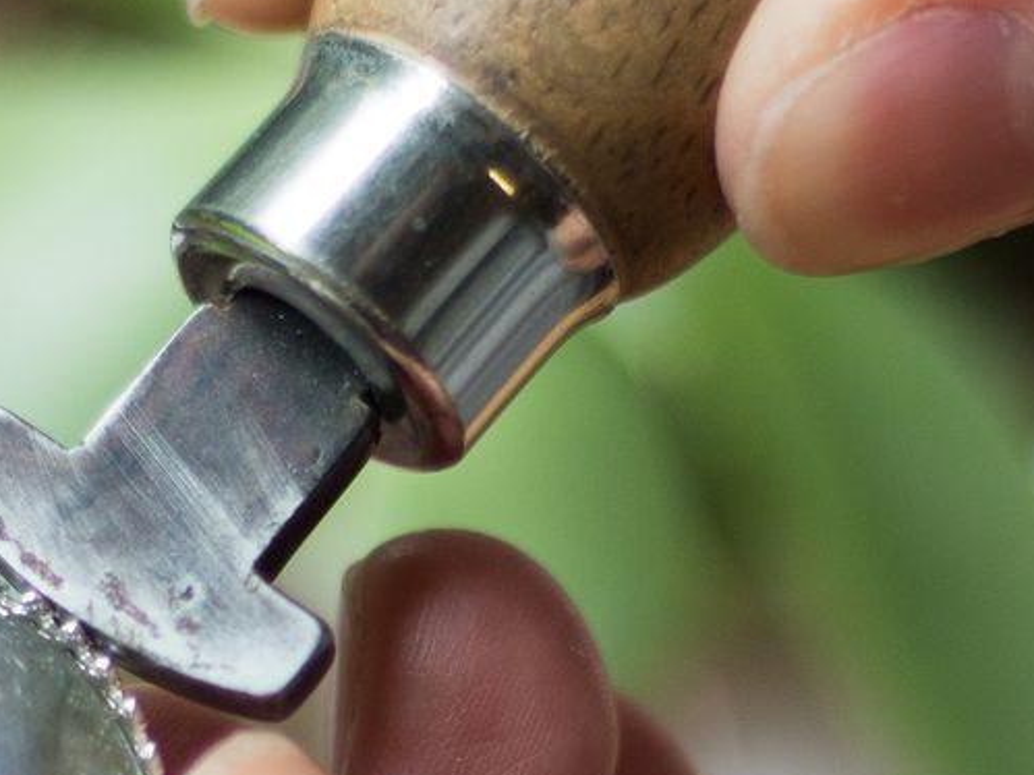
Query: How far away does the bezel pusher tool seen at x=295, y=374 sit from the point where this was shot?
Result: I'd say 0.212 m.
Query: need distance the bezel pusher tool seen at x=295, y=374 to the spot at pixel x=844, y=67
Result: I'd say 0.028 m.
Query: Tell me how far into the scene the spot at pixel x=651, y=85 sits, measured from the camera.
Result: About 0.208 m.
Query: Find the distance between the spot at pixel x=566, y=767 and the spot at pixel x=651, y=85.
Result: They're about 0.032 m apart.
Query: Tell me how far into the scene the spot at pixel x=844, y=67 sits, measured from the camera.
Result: The depth is 0.202 m.
